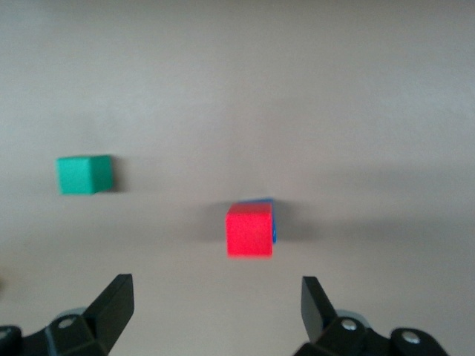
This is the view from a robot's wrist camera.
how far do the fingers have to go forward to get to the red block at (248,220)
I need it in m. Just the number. 0.154
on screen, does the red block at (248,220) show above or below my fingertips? above
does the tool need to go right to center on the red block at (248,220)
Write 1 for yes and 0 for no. 1
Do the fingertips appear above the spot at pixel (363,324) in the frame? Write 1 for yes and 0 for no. 1
